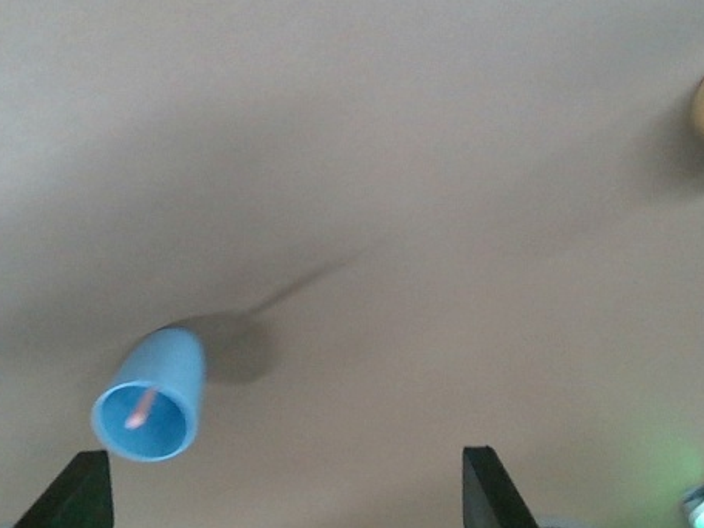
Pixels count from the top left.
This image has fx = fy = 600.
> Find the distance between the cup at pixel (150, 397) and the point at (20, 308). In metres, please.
0.177 m
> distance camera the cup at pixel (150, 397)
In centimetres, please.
46.0 cm
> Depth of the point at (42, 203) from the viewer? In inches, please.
19.5 in
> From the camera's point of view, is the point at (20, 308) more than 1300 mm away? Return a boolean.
False
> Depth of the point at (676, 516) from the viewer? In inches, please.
26.8 in
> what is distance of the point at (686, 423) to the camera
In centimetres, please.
62.8 cm
